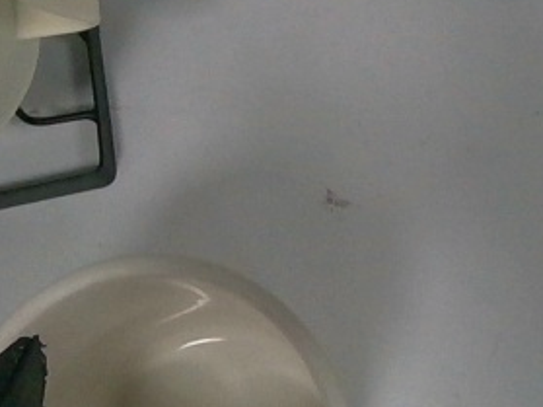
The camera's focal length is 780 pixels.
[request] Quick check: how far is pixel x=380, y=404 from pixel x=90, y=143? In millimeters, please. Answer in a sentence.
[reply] Measured in 3D, the distance from pixel x=380, y=404 to pixel x=90, y=143 is 137 mm.
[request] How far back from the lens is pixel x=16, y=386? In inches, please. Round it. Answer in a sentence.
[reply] The camera sees pixel x=16, y=386 at a depth of 4 in.
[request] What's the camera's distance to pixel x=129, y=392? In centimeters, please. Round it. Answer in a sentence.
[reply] From where the picture was taken, pixel x=129, y=392 is about 26 cm away.
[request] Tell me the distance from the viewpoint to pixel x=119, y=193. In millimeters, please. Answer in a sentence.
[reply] Seen from the camera, pixel x=119, y=193 lies at a depth of 281 mm.
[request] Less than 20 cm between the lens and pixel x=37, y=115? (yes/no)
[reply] no
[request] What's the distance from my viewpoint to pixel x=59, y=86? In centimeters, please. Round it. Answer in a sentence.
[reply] Pixel x=59, y=86 has a depth from the camera of 29 cm.
